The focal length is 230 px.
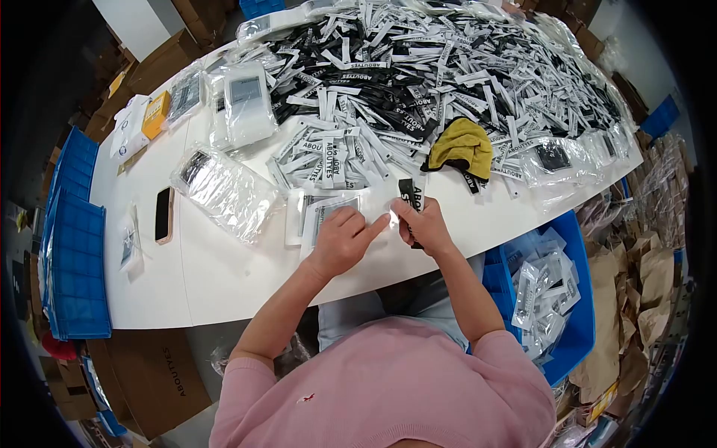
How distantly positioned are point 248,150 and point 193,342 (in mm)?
1528

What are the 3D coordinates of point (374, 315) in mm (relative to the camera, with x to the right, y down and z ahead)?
(51, 245, 572)

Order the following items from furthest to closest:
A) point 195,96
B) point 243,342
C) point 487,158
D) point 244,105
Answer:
point 195,96 → point 244,105 → point 487,158 → point 243,342

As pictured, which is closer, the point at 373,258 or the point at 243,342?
the point at 243,342

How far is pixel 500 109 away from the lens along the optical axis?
48.2 centimetres

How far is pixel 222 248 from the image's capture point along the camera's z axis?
18.54 inches

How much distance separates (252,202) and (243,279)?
177 mm

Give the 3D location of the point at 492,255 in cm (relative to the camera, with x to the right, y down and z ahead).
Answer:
(40.2, 9.4, 58.0)

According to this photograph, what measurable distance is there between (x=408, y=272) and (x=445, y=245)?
137 millimetres

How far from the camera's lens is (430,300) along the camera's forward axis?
0.622 meters

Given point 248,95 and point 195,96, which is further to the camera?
point 195,96

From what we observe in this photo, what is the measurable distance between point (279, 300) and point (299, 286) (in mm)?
39

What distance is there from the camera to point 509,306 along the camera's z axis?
0.514m

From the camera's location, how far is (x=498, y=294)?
0.578 meters

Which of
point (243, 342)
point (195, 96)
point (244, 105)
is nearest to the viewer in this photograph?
point (243, 342)

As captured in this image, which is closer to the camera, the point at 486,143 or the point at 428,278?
the point at 486,143

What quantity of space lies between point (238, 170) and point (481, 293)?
52.1 cm

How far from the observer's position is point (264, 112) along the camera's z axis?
50.6cm

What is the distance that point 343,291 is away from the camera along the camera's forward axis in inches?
17.69

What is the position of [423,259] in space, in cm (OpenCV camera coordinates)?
(13.9, 7.3, 44.5)

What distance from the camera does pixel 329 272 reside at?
32.6 centimetres

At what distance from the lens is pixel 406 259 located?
1.461ft

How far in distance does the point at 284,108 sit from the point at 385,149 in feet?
0.990
